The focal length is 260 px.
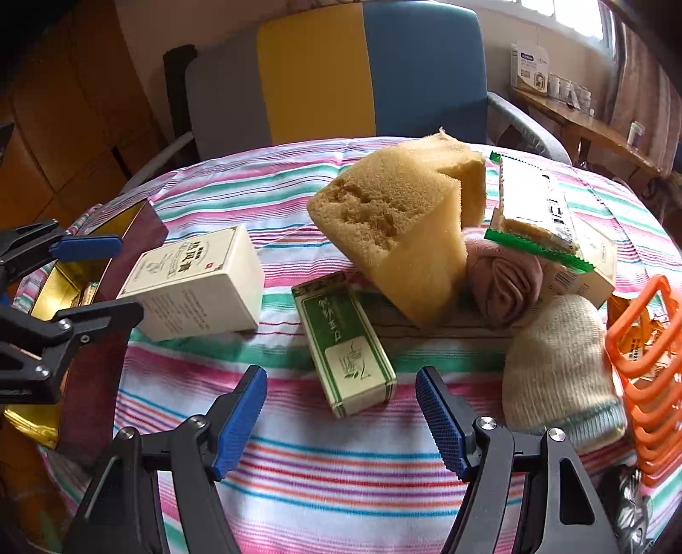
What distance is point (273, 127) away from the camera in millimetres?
765

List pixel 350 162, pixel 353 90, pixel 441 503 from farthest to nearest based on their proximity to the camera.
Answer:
pixel 353 90
pixel 350 162
pixel 441 503

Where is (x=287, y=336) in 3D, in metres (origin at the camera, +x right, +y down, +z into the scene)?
(-0.032, 0.023, 0.158)

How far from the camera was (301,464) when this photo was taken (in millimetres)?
111

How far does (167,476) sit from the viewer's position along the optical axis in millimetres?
106

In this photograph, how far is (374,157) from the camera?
0.12 metres

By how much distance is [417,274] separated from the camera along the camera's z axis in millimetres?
112

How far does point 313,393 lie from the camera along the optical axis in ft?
0.44

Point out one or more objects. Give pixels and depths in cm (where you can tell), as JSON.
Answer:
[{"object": "armchair", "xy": [341, 67]}, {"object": "small green box", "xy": [345, 341], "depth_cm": 11.8}, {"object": "cream sock", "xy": [558, 367], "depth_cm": 7.9}, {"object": "cracker pack", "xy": [533, 208], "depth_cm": 10.3}, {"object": "gold tray", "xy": [55, 289]}, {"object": "orange rack", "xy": [643, 375]}]

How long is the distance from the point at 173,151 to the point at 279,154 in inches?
31.63

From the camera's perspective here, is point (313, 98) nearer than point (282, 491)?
No

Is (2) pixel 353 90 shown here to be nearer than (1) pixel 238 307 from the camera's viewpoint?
No

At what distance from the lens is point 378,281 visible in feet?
0.34

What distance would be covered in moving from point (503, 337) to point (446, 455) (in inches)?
3.58

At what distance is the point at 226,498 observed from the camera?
100 mm

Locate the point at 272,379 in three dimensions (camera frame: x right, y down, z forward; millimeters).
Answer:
(-39, 46, 142)

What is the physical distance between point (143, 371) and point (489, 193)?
33.8 cm

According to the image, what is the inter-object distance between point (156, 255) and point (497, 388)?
0.765 feet
